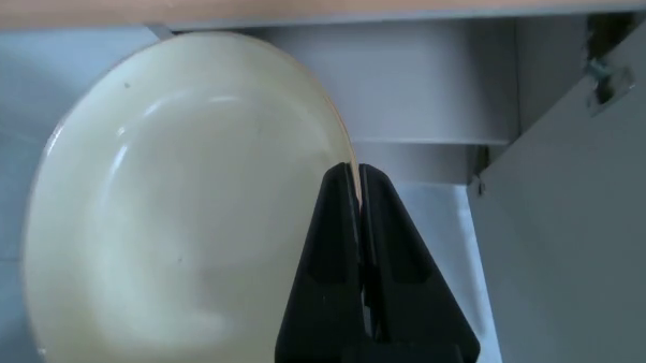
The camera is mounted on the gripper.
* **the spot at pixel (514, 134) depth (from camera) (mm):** 512
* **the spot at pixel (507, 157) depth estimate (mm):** 530
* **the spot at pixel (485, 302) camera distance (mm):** 877
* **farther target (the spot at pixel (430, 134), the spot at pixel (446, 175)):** spot at pixel (446, 175)
